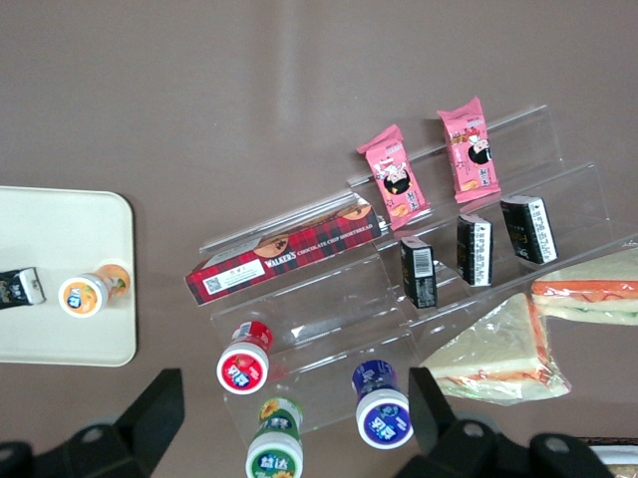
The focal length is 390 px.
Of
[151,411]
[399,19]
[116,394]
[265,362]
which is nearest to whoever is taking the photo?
[151,411]

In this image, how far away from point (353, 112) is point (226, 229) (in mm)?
246

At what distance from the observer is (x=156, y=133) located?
535mm

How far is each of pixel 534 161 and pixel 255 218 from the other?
0.410 meters

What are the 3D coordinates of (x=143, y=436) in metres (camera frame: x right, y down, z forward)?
(-0.052, 0.057, 0.109)

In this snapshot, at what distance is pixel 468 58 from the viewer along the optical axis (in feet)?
1.720

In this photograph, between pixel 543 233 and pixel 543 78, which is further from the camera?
pixel 543 78

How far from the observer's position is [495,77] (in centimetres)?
52.9

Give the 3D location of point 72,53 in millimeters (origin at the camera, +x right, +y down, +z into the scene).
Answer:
(-340, -253, 516)

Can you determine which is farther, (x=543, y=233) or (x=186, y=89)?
(x=186, y=89)

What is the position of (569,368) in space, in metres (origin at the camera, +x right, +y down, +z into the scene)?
(0.392, 0.206, 0.605)

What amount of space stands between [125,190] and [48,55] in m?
0.203

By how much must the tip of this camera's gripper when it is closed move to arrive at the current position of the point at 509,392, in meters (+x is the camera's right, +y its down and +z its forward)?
(0.183, 0.089, 0.199)

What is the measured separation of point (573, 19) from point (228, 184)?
525mm

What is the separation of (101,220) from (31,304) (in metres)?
0.155

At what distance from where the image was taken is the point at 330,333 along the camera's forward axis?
57.7 cm

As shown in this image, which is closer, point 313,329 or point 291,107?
point 291,107

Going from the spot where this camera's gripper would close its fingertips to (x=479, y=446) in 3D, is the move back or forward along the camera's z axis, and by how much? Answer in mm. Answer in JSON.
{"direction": "back", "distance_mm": 66}

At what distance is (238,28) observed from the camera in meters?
0.514

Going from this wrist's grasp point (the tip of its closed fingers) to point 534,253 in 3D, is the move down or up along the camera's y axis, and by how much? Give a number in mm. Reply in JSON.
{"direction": "up", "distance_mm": 38}

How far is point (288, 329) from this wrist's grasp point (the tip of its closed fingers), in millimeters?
421

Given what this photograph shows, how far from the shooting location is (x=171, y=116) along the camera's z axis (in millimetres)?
531

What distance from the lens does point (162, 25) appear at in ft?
1.678

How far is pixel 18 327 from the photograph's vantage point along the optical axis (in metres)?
0.578

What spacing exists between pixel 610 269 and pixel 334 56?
0.417 meters

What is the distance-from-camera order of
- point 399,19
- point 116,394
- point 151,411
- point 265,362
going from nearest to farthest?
point 151,411 < point 265,362 < point 399,19 < point 116,394

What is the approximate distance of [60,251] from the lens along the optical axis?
0.559 meters
